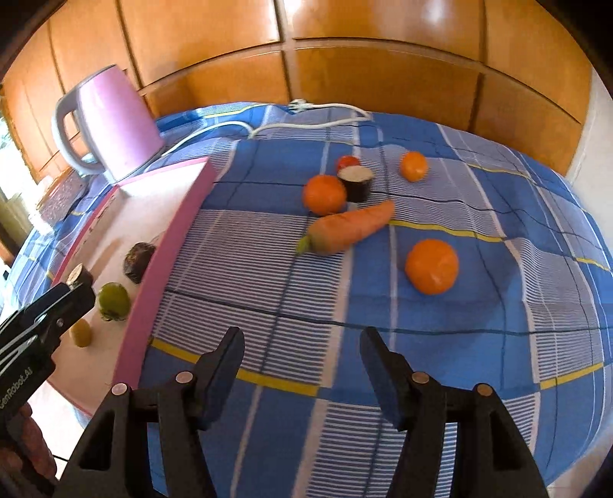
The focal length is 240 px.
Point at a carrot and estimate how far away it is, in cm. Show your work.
Location: (333, 234)
Endpoints: (341, 213), (350, 246)
Apparent size = √((350 - 341)² + (246 - 213)²) = 34 px
Real size ≈ 2.6 cm
Distance = focal length · real size / apparent size = 240 · 2.6 / 34 = 18.4 cm
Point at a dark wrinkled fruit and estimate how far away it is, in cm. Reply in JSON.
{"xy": [137, 260], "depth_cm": 16.8}
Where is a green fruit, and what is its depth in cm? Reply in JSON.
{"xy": [113, 303], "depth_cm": 14.5}
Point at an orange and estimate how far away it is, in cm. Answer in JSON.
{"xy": [433, 265], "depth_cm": 14.1}
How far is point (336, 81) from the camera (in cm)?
34.3
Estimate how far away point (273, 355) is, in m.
0.14
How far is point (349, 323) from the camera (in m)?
0.15
